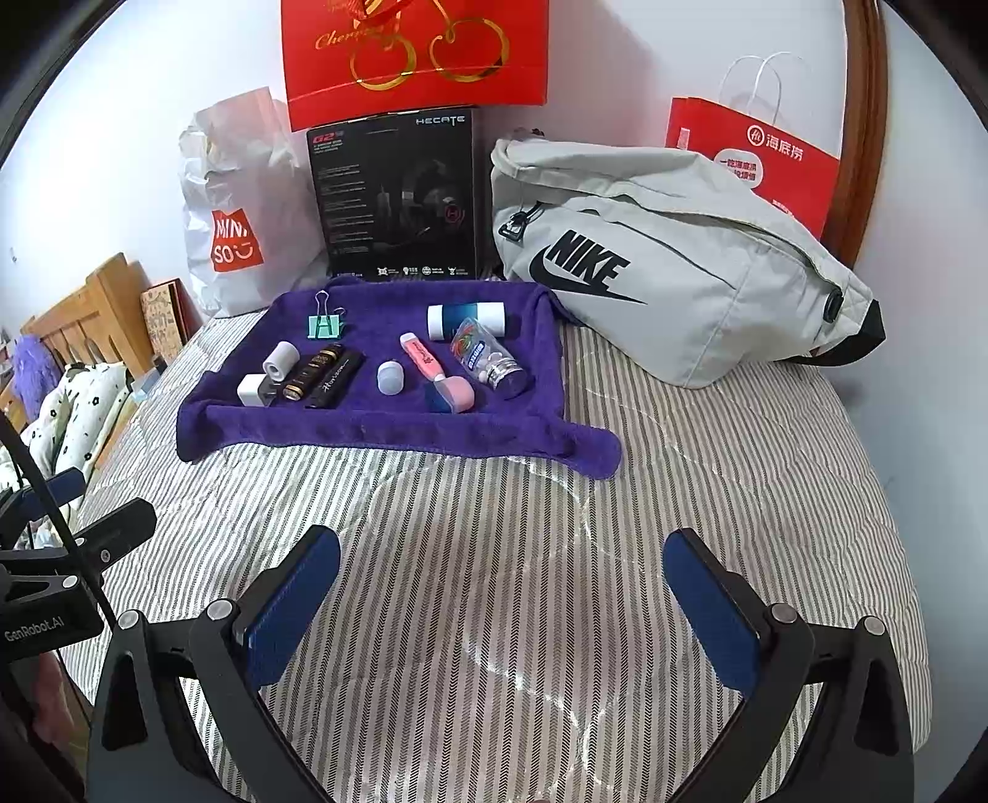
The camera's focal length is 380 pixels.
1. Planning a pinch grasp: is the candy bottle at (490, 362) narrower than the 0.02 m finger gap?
no
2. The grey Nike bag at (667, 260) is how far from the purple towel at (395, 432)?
roughly 0.262 m
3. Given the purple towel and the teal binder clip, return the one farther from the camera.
the teal binder clip
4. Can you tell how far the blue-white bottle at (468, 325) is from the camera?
roughly 0.332 m
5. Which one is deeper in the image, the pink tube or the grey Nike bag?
the pink tube
